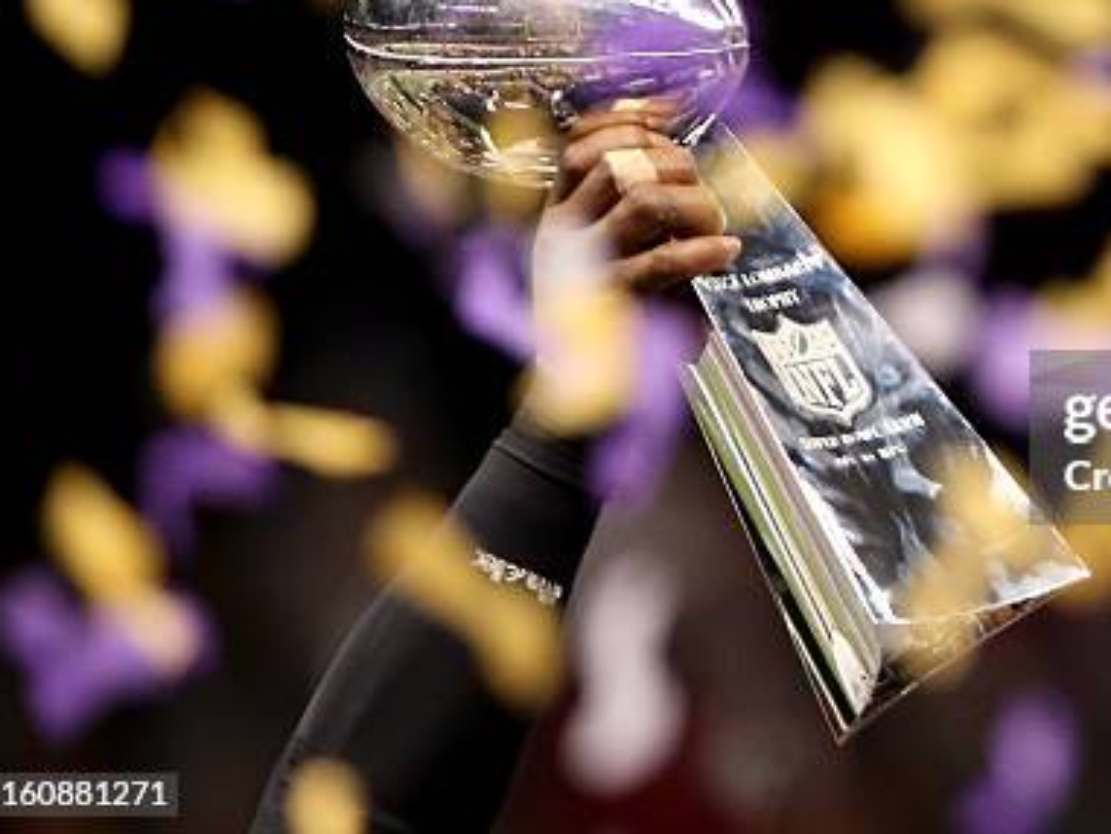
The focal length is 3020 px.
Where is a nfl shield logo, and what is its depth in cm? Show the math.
Position in the image: (815, 368)
Opposite edges: (777, 319), (858, 412)
Size in pixels = √((858 − 777)² + (412 − 319)²) = 123 px
Physical size ≈ 7.7 cm
Depth = focal length × physical size ÷ size in pixels = 3020 × 7.7 ÷ 123 = 189.1 cm
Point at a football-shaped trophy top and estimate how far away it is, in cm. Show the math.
Position in the image: (540, 27)
Opposite edges: (348, 39), (739, 13)
Size in pixels = √((739 − 348)² + (39 − 13)²) = 392 px
Physical size ≈ 23.7 cm
Depth = focal length × physical size ÷ size in pixels = 3020 × 23.7 ÷ 392 = 182.6 cm
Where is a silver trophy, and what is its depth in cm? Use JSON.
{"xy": [777, 316], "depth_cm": 187.0}
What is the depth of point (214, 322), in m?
2.161
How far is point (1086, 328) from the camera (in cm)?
213.8
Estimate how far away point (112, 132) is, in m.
2.142
